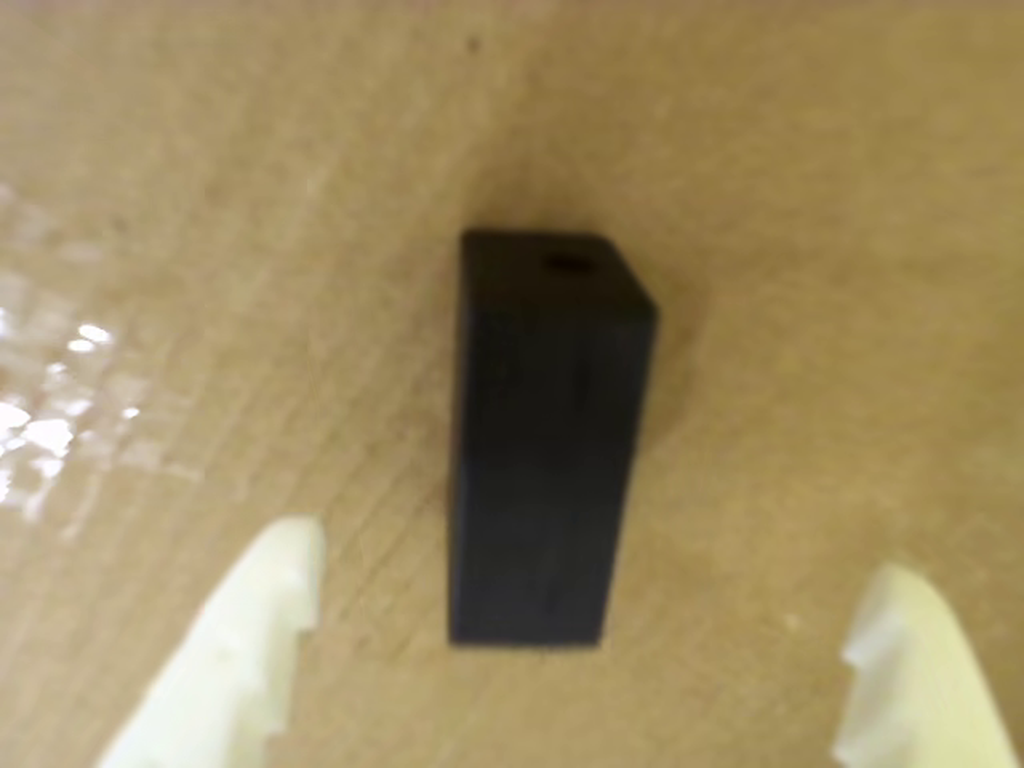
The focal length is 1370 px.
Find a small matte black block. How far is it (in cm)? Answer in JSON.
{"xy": [556, 316], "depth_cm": 12.8}
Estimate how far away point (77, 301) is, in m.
0.148
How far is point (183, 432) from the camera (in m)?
0.156
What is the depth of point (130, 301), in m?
0.149
